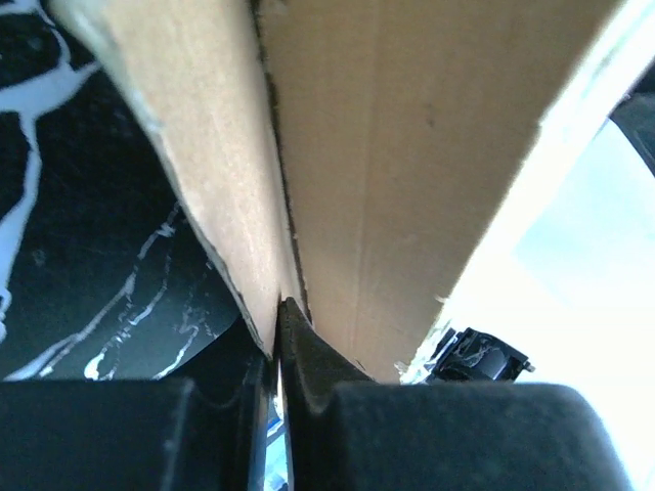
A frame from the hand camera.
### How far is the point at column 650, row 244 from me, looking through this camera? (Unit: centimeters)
The camera sees the point at column 650, row 244 at a depth of 66.1 cm.

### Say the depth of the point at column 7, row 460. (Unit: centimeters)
The point at column 7, row 460 sits 2.8 cm from the camera.

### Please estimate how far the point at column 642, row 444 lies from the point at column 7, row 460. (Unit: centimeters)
The segment joining the point at column 642, row 444 and the point at column 7, row 460 has a length of 92.2 cm.

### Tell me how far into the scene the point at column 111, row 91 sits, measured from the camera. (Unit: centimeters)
The point at column 111, row 91 appears at a camera distance of 7.9 cm.

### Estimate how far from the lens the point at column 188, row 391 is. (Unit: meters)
The estimated depth of the point at column 188, row 391 from the camera is 0.035 m.

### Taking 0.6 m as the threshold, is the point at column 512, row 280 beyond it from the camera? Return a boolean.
True

